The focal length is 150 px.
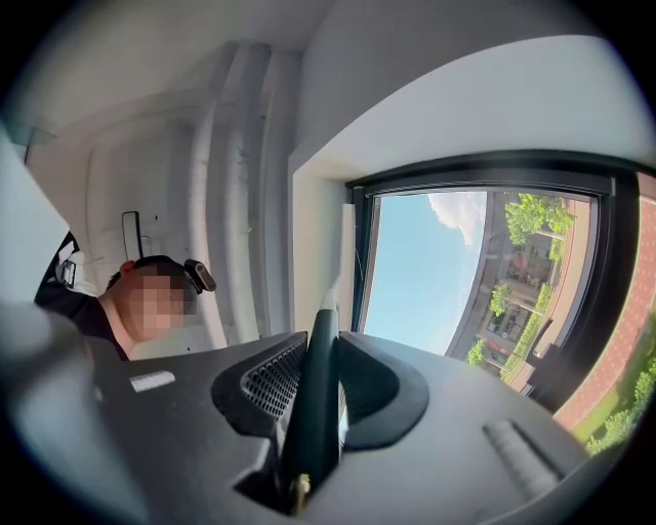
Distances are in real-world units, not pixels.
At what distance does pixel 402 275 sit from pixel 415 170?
404 millimetres

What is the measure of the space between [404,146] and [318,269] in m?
0.487

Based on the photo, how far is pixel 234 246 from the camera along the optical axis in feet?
2.300

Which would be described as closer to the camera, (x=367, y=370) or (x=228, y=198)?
(x=367, y=370)

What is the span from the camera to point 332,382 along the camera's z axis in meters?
0.075

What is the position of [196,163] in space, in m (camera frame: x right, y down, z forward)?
(-0.607, -0.457, 0.546)

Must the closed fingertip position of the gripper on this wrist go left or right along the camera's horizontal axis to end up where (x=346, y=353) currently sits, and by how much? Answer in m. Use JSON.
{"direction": "right", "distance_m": 0.021}

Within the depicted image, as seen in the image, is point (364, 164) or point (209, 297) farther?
point (209, 297)

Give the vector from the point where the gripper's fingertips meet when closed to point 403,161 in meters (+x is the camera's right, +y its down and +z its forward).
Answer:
(0.200, -0.291, 0.211)

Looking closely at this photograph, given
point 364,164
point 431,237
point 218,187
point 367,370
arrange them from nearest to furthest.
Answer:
point 367,370 → point 364,164 → point 431,237 → point 218,187

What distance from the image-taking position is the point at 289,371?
0.078m

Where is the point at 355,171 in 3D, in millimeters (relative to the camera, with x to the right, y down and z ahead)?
(98, -274, 444)

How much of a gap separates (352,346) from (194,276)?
1.433 ft

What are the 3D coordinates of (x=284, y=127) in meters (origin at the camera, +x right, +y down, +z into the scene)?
(-0.173, -0.581, 0.555)

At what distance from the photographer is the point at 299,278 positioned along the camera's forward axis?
59.1 centimetres

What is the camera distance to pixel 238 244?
0.710 metres

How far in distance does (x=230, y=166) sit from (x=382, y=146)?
70.5 cm

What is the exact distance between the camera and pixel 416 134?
7.89 inches

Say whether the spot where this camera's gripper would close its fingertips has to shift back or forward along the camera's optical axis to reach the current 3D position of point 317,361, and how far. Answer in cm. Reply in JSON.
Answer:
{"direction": "back", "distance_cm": 2.1}

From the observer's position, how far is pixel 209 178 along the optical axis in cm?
59.5

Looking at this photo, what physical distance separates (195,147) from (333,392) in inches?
38.61

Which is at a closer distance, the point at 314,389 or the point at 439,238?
the point at 314,389

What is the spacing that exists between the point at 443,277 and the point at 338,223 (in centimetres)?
43.1

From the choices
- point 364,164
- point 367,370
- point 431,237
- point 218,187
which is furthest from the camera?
point 218,187

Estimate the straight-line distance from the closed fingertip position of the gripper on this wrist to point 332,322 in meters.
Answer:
0.016

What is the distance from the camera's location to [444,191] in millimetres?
316

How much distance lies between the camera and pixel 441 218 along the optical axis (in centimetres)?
42.8
